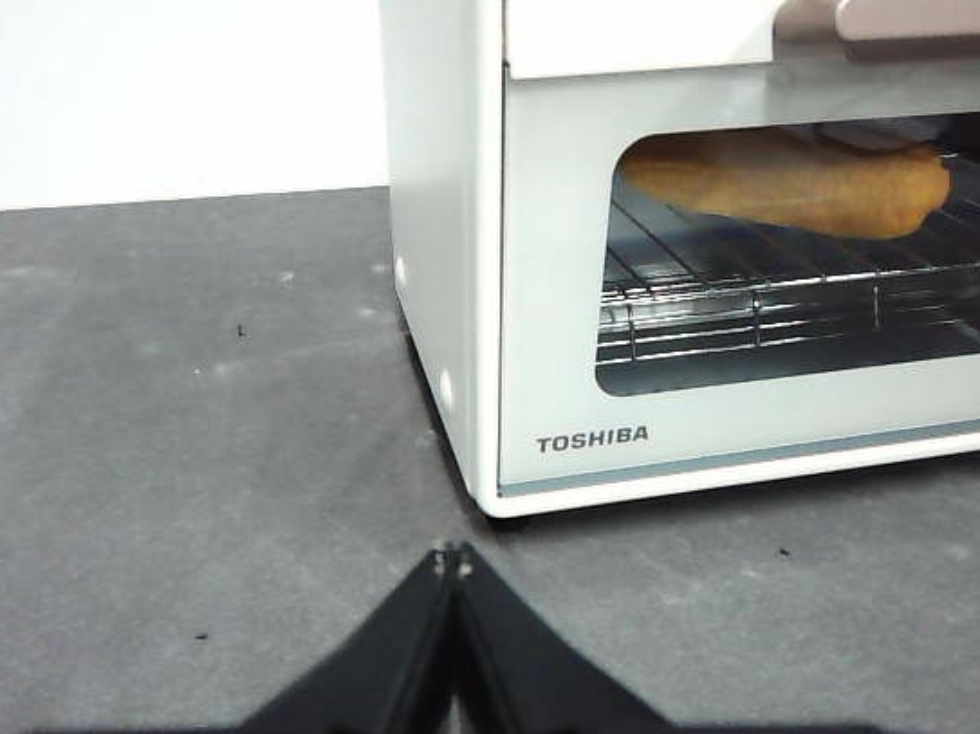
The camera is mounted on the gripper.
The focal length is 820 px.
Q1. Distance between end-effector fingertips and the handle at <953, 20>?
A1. 19.1 centimetres in a straight line.

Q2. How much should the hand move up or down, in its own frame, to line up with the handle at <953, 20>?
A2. Move the gripper 8.9 centimetres up.

